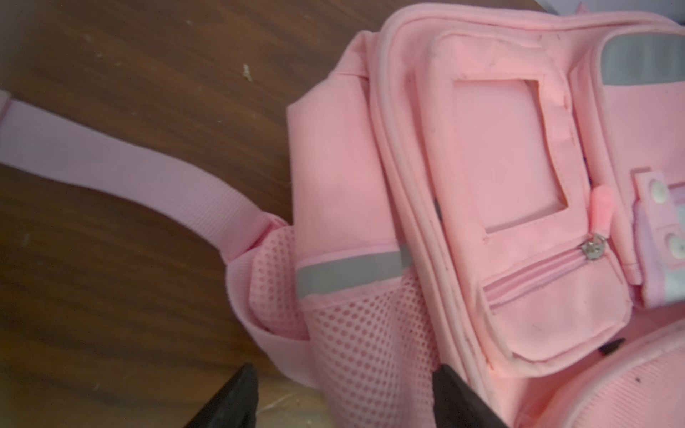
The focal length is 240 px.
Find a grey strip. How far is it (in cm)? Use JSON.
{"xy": [336, 275], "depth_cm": 9.1}
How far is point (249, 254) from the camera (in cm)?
11.2
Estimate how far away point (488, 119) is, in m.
0.130
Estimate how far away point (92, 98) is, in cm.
10.9
